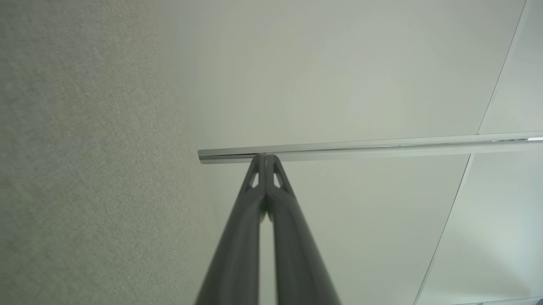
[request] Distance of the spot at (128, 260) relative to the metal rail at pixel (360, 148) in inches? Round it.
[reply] about 28 inches
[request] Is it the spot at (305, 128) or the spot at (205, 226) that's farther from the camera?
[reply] the spot at (305, 128)
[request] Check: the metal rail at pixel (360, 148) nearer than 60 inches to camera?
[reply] yes
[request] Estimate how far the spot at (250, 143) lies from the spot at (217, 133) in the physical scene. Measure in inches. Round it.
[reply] about 5 inches
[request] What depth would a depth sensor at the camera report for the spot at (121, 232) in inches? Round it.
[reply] about 8 inches
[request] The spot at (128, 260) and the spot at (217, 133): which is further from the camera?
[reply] the spot at (217, 133)
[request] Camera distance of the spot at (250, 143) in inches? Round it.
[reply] about 29 inches
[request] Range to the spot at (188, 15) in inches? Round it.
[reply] about 22 inches
